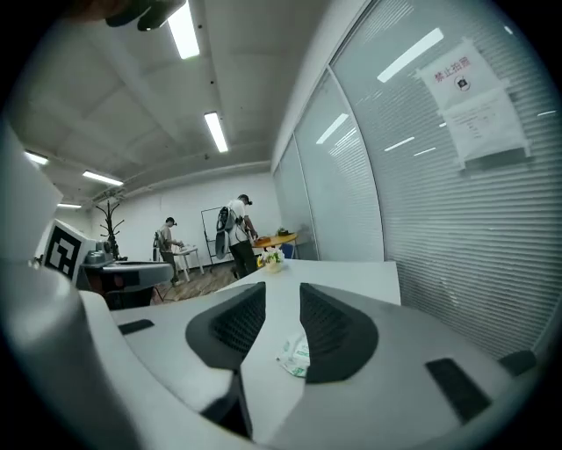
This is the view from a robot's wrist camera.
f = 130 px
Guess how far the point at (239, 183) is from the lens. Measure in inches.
Approximately 163.8 in.
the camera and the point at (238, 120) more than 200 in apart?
No.
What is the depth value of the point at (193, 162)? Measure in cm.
Approximately 367.8 cm.
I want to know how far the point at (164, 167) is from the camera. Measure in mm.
Approximately 3416 mm.
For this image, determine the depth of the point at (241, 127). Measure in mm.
Approximately 3123 mm.
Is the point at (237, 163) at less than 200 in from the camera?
Yes.
